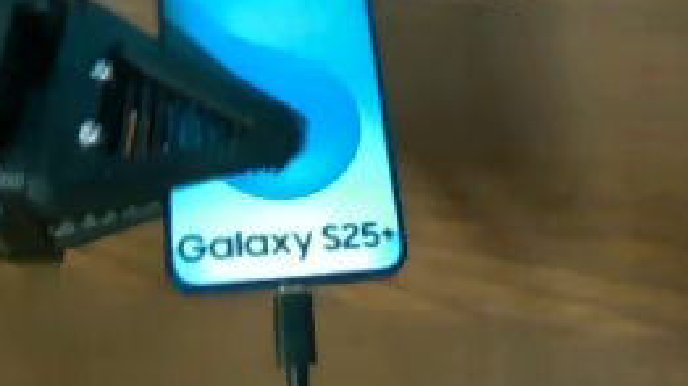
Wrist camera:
[request] Tell me the distance between the surface at (492, 66) and the surface at (600, 53). Measure in inches. Leave out the unit.
[reply] 2.6
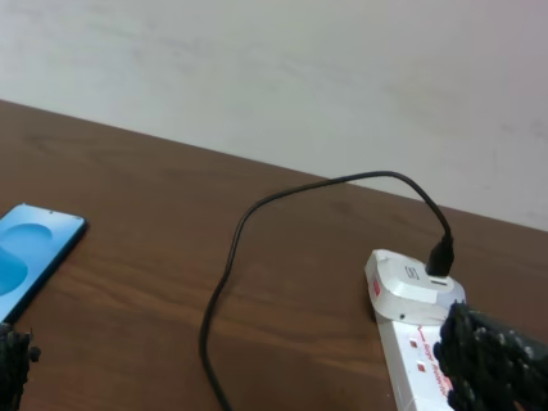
[request] Tell me the distance between the strip at pixel (417, 351) and the surface at (117, 180). Measure in inches. Leave out the unit.
[reply] 14.3
